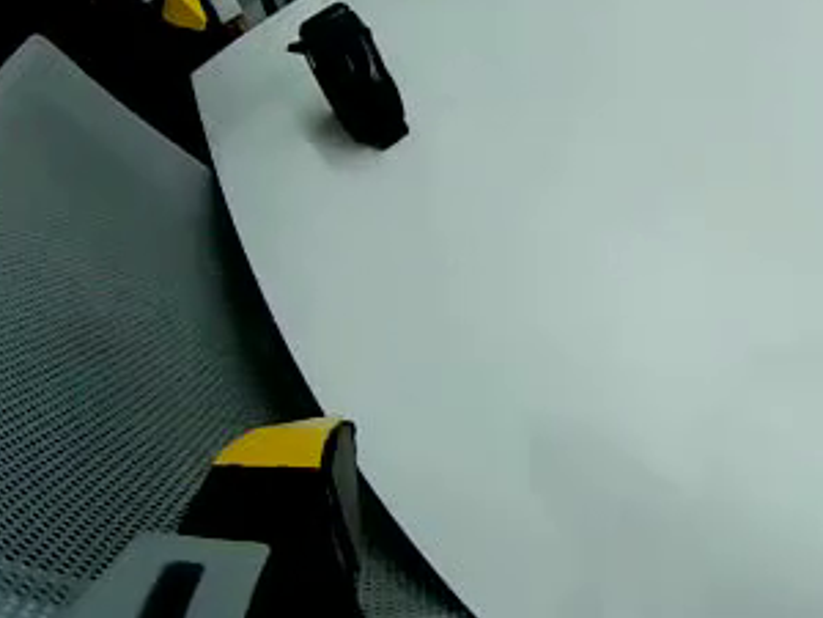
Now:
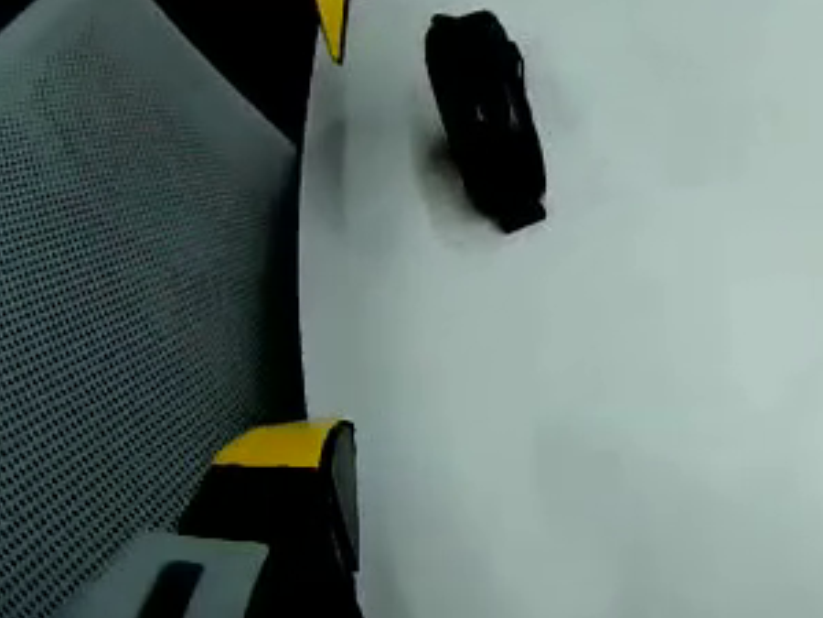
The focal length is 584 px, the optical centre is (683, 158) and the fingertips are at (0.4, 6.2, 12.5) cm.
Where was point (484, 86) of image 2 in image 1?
[347, 42]
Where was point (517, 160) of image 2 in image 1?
[381, 95]
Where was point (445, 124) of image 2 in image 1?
[325, 87]
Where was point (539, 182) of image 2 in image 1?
[400, 110]
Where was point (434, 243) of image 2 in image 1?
[334, 177]
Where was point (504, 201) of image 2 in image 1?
[377, 131]
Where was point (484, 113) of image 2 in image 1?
[352, 63]
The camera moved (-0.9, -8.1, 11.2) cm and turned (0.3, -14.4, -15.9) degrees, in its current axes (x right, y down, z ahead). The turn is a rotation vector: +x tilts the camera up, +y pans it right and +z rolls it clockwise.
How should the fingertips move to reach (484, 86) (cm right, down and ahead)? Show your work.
Same point in image 1: (347, 42)
Lens distortion: too large to triangulate
Depth ≈ 26.2 cm
Right of the camera ≈ -9.4 cm
Down from the camera ≈ -3.4 cm
Offset = (right, down, depth) − fingertips = (-9.4, -3.4, 26.2) − (0.4, 6.2, 12.5) = (-9.8, -9.6, 13.7) cm
Would closing now pinch that exact spot? no
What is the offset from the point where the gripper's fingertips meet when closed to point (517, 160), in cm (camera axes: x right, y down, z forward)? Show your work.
Same point in image 1: (381, 95)
Lens distortion: too large to triangulate
Depth ≈ 27.3 cm
Right of the camera ≈ -8.0 cm
Down from the camera ≈ 0.1 cm
Offset = (right, down, depth) − fingertips = (-8.0, 0.1, 27.3) − (0.4, 6.2, 12.5) = (-8.4, -6.1, 14.8) cm
Would closing now pinch that exact spot? no
